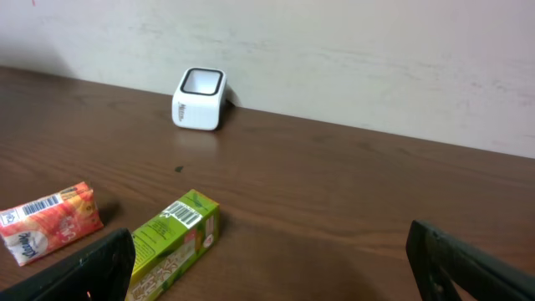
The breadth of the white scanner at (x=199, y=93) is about 3.5 inches.
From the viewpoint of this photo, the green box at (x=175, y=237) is 8.7 inches away.
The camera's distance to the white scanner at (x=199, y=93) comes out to 19.2 inches.
